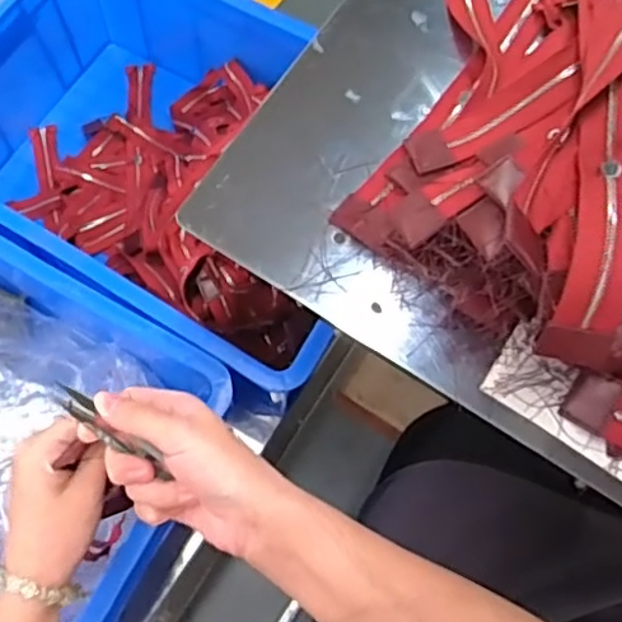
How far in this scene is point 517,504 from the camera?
2.253 ft

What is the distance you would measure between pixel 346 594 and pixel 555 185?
242 mm

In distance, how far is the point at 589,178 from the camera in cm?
39.8

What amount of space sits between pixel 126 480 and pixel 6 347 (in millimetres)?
410

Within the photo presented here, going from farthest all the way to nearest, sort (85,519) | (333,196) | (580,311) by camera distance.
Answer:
(333,196), (85,519), (580,311)

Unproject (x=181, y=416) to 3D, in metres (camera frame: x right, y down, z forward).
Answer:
(-0.072, 0.057, 0.407)

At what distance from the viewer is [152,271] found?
833 millimetres

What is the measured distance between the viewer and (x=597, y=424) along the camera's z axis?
0.458 meters

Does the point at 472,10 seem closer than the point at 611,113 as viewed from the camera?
No

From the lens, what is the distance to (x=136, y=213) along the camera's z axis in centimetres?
87.9

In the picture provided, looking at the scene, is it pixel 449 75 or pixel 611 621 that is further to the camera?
pixel 611 621

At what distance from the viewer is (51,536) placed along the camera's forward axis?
436 millimetres

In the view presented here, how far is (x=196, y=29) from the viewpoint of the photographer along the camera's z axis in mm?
853

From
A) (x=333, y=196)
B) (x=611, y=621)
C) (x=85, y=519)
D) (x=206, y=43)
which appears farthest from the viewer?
(x=206, y=43)

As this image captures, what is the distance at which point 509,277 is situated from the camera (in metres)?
0.425

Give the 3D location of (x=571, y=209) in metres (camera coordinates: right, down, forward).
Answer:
(0.135, -0.055, 0.394)

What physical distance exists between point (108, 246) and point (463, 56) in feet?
1.680

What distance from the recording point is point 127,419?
1.320 ft

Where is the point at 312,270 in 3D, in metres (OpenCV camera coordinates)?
(0.000, -0.028, 0.485)

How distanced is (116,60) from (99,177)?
201mm

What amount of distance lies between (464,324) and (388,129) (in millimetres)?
151

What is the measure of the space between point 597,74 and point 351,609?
12.85 inches
